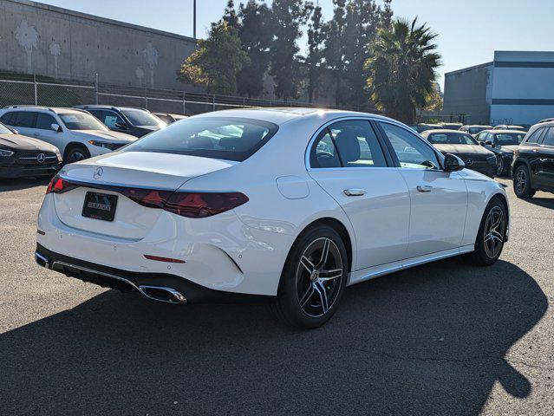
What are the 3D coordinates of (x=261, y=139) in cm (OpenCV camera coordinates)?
(-11, -49, 425)

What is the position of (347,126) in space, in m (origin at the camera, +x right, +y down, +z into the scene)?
(0.59, -0.68, 4.94)

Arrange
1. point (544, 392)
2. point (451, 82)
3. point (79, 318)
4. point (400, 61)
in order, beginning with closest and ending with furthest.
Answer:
point (544, 392)
point (79, 318)
point (400, 61)
point (451, 82)

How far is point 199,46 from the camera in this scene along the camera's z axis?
4834 centimetres

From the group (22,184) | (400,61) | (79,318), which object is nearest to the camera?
(79,318)

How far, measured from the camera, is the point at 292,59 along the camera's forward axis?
63.6 m

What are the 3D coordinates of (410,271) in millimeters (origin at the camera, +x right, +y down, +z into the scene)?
(1416, 676, 6281)

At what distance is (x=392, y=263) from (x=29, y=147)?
9494 mm

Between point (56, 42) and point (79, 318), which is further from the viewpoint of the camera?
point (56, 42)

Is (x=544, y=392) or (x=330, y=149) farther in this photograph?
(x=330, y=149)

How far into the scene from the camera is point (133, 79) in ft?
153

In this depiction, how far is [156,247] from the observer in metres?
3.60

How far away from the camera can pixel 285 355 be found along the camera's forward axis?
387 cm

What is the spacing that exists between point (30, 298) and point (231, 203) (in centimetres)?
213

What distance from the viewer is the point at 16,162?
11867 mm

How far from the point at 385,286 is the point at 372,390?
2.30 metres

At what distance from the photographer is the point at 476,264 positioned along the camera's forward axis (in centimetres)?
649

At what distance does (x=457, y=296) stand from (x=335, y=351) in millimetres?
1852

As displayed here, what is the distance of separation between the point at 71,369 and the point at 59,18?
4185 cm

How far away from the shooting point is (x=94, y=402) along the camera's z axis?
3123 millimetres

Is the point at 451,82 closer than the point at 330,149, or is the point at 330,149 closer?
the point at 330,149

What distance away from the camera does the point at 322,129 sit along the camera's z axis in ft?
15.2

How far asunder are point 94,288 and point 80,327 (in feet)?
3.14
